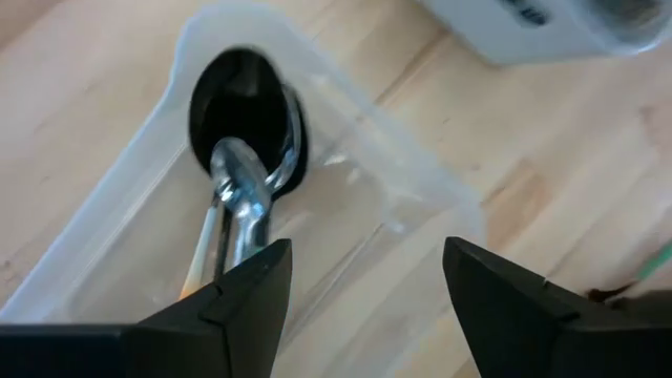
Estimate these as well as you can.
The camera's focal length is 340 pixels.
Query: Compared with the metal spoon seen at x=236, y=184, does the black spoon seen at x=247, y=110 have more room between it and the photo's bottom edge?
Result: yes
Query: Would a line sliding down from the top of the photo reach the black spoon seen at x=247, y=110 before the metal spoon seen at x=236, y=184?
Result: yes
Query: Would a small rightward step of the gripper, as seen by the wrist camera, shrink its side-to-side gap to the black spoon seen at x=247, y=110?
Result: no
Query: Viewing the camera frame through a mirror by mistake, on which side of the gripper would the metal spoon seen at x=236, y=184 seem to be, left or right?
Result: right
